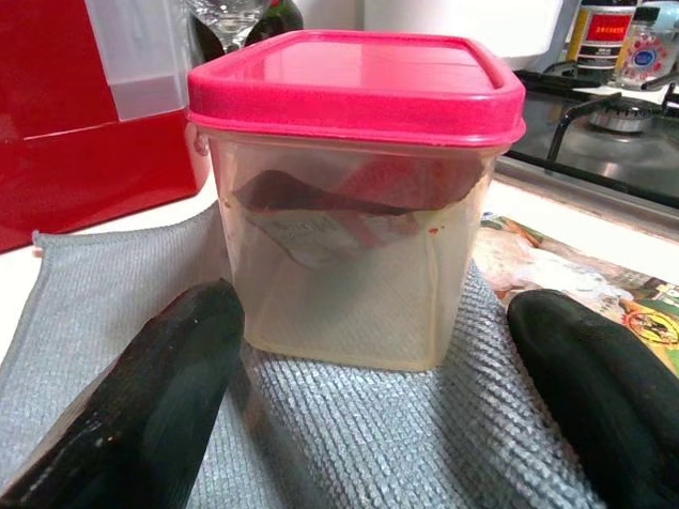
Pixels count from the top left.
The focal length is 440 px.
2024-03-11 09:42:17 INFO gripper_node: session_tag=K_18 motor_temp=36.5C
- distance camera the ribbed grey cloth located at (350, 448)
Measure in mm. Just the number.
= 81
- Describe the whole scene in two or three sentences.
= A translucent plastic container with a bright pink lid stands on a grey textured cloth, with a dark gripper finger on either side of it. A red object is behind it on the left, and a gas hob with bottles or jars near it is on the right. A colourful printed sheet or packet lies on the white surface to the right of the cloth.
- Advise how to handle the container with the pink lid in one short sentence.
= Grip it gently by the sides of its clear body so the plastic isn't squeezed and the lid stays on.
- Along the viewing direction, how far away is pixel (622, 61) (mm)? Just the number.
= 562
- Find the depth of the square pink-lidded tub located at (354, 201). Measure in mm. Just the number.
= 79
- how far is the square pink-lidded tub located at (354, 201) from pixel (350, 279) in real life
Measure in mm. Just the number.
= 18
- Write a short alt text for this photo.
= Pink-lidded plastic container between dark gripper fingers
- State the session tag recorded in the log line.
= K_18
